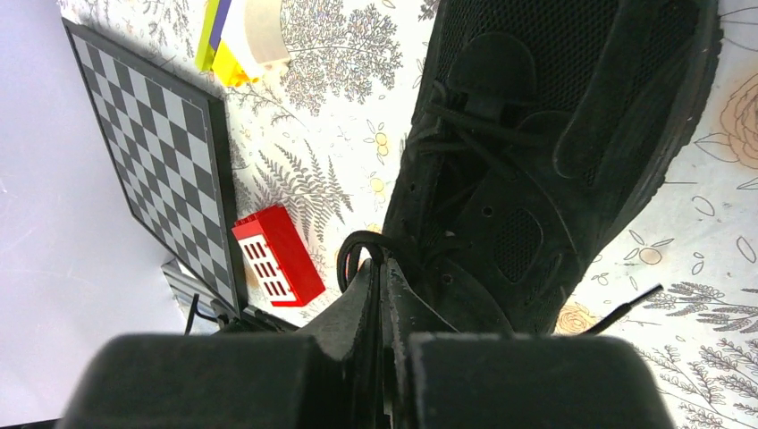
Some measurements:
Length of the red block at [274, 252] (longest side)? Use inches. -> around 4.0 inches
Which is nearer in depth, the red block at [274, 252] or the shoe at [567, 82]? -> the shoe
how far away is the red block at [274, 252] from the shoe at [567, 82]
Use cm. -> around 30.2 centimetres
